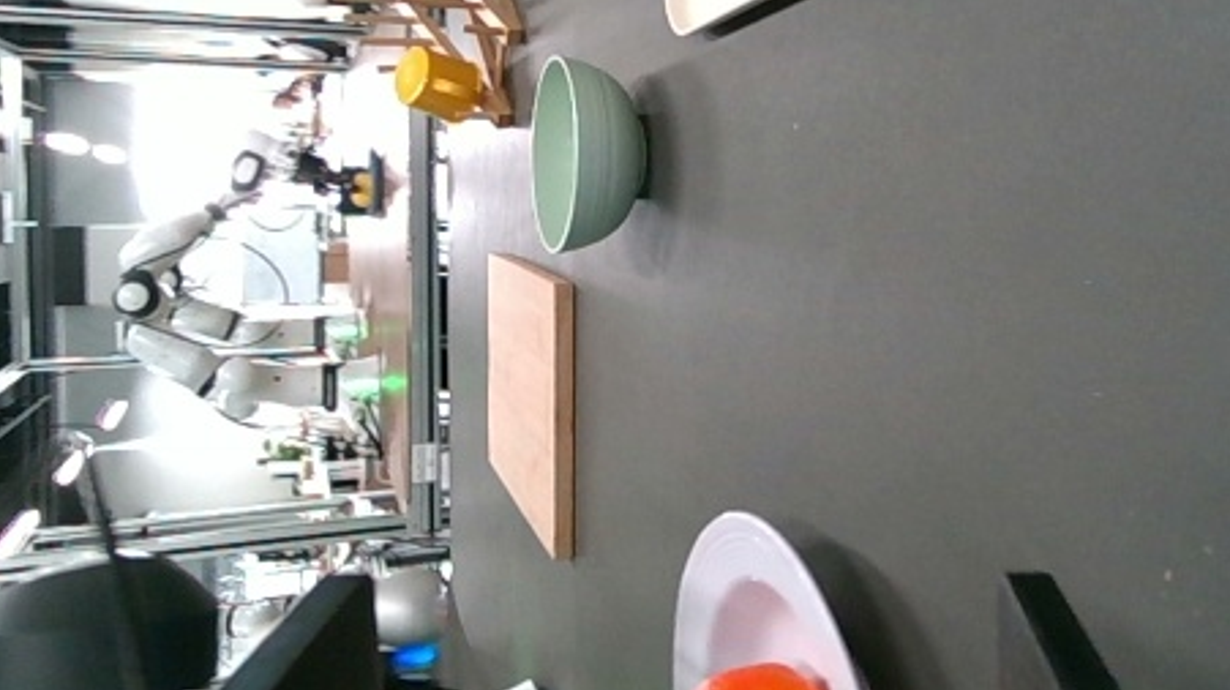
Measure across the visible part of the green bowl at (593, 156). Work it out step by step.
Actual size ≈ 11.7 cm
Edges: (589, 64), (589, 244)
Apparent size = 244 - 64 = 180 px
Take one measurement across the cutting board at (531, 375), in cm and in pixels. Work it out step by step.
Actual size ≈ 24.0 cm
Edges: (531, 265), (531, 524)
Apparent size = 524 - 265 = 259 px
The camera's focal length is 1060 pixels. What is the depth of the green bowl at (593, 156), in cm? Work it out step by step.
Depth = focal length * actual size / apparent size = 1060 * 11.7 / 180 = 68.9 cm
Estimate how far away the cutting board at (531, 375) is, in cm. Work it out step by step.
Depth = focal length * actual size / apparent size = 1060 * 24.0 / 259 = 98.2 cm
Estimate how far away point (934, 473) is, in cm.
39.4
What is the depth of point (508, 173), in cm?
115.7
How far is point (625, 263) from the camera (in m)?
0.753
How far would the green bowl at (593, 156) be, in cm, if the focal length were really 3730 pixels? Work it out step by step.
Depth = focal length * actual size / apparent size = 3730 * 11.7 / 180 = 242.4 cm
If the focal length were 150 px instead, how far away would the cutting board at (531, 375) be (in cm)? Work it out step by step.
Depth = focal length * actual size / apparent size = 150 * 24.0 / 259 = 13.9 cm
